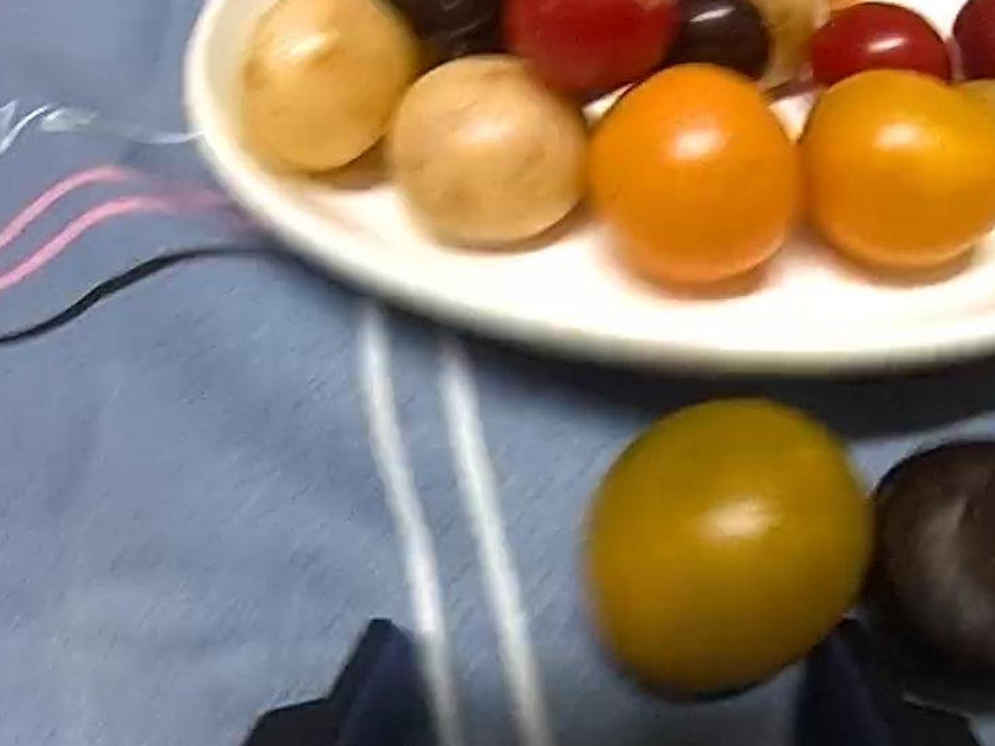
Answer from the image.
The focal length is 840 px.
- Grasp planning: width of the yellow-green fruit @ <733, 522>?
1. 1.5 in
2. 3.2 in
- 1. 1.5 in
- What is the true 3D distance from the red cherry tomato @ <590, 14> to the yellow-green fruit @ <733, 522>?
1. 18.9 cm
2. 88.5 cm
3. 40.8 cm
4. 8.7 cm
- 4. 8.7 cm
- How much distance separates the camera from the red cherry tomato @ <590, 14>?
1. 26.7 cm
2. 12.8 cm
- 2. 12.8 cm
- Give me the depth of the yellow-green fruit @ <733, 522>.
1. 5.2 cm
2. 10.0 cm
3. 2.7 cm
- 2. 10.0 cm
